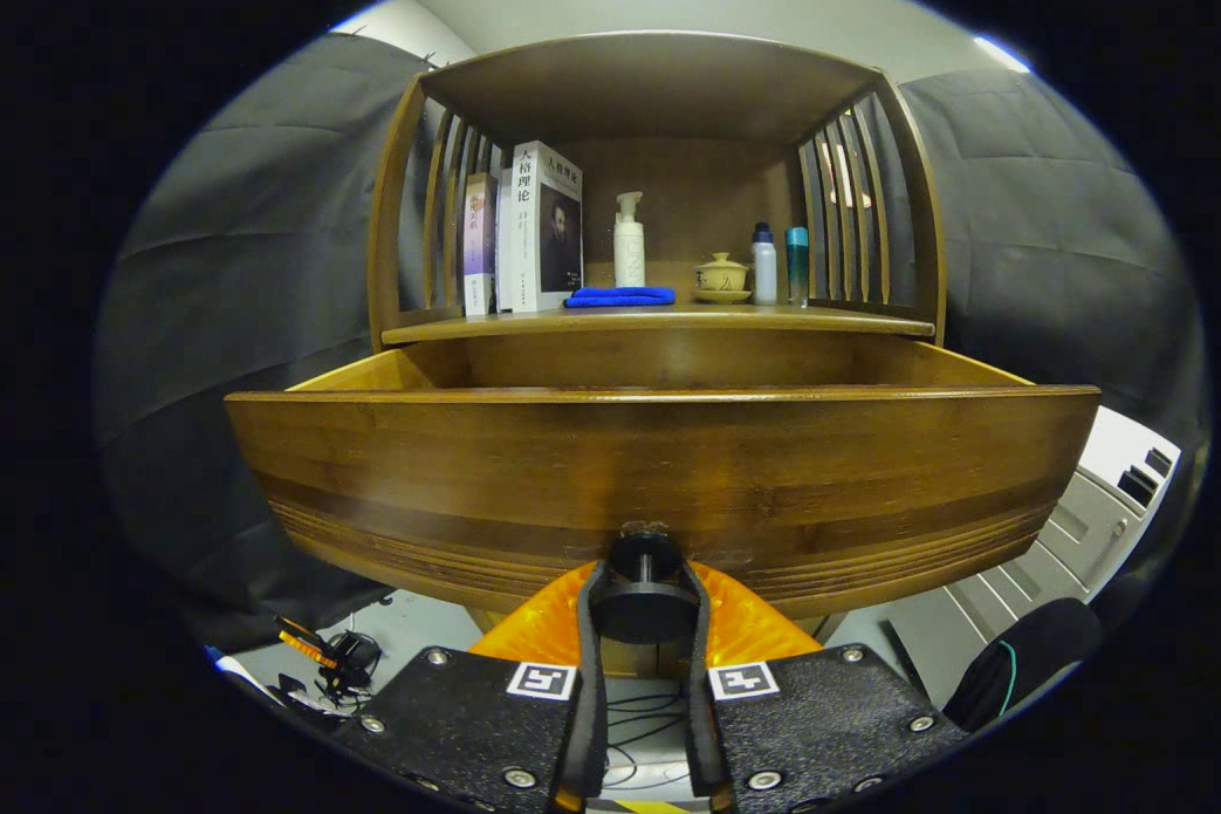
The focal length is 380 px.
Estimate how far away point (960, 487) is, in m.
0.133
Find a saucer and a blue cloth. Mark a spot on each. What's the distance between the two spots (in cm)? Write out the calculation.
Saucer: at (724, 296), depth ≈ 49.2 cm
Blue cloth: at (594, 296), depth ≈ 47.5 cm
Gap in the image plane ≈ 17.3 cm
Depth gap = 49.2 − 47.5 = 1.7 cm
Total distance = √(gap in the image plane² + depth gap²) = √(17.3² + 1.7²) = 17.4 cm
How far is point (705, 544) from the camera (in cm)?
14.5
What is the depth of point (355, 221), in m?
0.643
